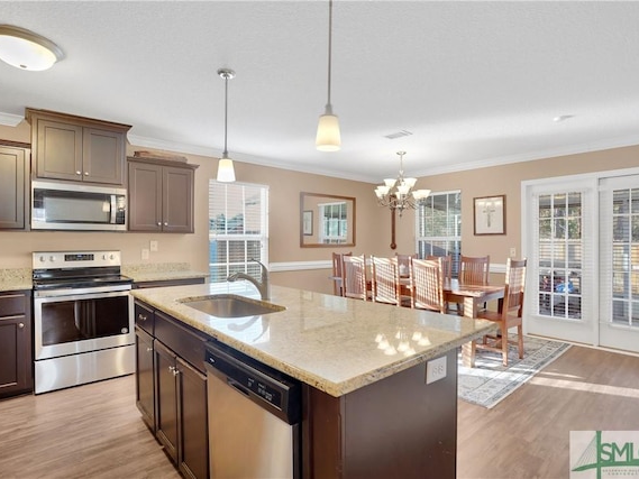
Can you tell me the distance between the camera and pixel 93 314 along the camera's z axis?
3291mm

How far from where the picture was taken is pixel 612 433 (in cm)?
234

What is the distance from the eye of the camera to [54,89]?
281cm

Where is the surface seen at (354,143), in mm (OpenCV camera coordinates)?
(409, -1127, 4298)

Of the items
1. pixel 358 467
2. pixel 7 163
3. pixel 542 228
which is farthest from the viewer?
pixel 542 228

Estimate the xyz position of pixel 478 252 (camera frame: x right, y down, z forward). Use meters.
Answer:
(2.29, 0.19, 5.25)

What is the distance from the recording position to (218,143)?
4334 millimetres

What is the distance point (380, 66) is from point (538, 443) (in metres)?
2.58

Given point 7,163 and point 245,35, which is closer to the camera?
point 245,35

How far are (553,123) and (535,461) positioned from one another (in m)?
2.99

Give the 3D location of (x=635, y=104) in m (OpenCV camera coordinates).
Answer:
(2.64, -1.12, 3.03)

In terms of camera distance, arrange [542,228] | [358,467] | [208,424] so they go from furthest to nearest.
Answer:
[542,228]
[208,424]
[358,467]

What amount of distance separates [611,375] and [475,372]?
4.07ft

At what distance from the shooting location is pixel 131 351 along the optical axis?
3.51m

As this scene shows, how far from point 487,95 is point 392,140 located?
1407mm

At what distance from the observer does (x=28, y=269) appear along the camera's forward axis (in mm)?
3465

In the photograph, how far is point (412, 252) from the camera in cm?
617

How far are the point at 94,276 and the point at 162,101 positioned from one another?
185 cm

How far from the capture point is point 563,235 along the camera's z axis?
453 centimetres

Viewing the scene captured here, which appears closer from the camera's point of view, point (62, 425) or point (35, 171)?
point (62, 425)

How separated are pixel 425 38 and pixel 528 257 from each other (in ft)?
12.2

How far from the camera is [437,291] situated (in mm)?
3654

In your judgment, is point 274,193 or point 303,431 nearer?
point 303,431
